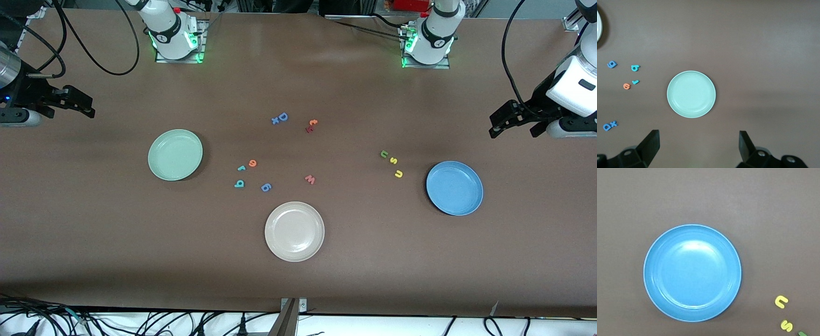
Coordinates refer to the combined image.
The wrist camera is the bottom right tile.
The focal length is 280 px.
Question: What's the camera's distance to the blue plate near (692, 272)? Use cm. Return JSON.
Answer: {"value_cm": 59.1}

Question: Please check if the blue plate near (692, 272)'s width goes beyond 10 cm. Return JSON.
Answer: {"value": true}

